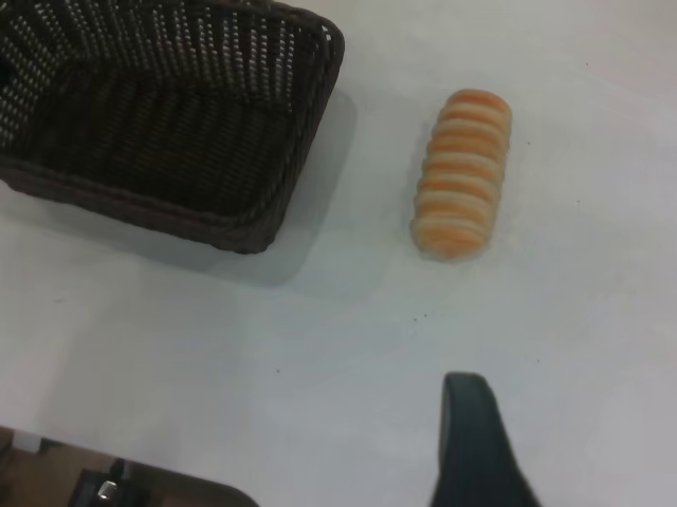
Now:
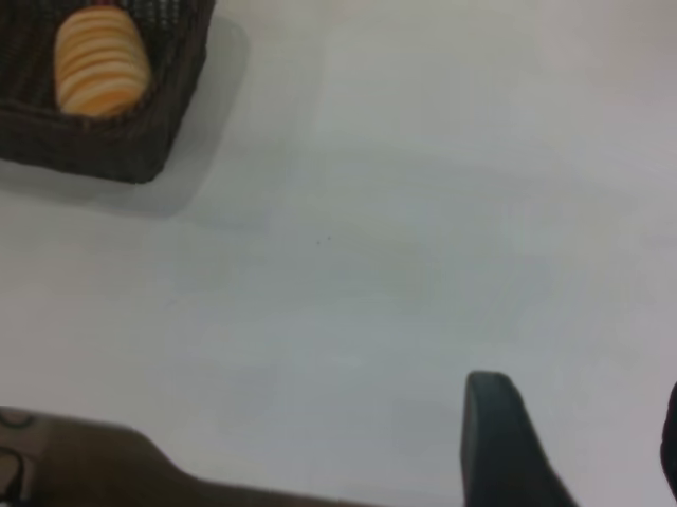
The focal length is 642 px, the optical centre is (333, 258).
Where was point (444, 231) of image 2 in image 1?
[540, 315]
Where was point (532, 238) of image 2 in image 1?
[630, 327]
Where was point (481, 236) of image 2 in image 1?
[578, 321]
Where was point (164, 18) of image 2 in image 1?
[279, 92]
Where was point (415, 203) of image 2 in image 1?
[512, 283]
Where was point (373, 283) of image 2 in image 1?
[467, 364]
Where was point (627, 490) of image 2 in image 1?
out of view
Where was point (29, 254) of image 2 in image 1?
[156, 316]
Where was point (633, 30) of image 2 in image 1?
out of view
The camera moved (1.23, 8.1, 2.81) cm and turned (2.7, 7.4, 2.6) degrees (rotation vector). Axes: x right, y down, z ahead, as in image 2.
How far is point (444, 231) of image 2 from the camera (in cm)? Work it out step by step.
In image 1: (540, 315)
Lens distortion: small
Without the rotation = (540, 315) rotated by (-2.7, -7.4, -2.6) degrees = (455, 336)
Disparity in y = 336 − 231 = 105 px
Pixels from centre = 336 − 258 = 78 px
Depth = (focal length × move down − pixels from centre × move ahead) ÷ disparity = (642 × 8.1 − 78 × 2.81) ÷ 105 = (5200.2 − 219.18) ÷ 105 = 4981.02 ÷ 105 = 47.4 cm
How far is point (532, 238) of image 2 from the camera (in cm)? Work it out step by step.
In image 1: (630, 327)
Lens distortion: small
Without the rotation = (630, 327) rotated by (-2.7, -7.4, -2.6) degrees = (539, 342)
Disparity in y = 342 − 238 = 104 px
Pixels from centre = 342 − 258 = 84 px
Depth = (focal length × move down − pixels from centre × move ahead) ÷ disparity = (642 × 8.1 − 84 × 2.81) ÷ 104 = (5200.2 − 236.04) ÷ 104 = 4964.16 ÷ 104 = 47.7 cm
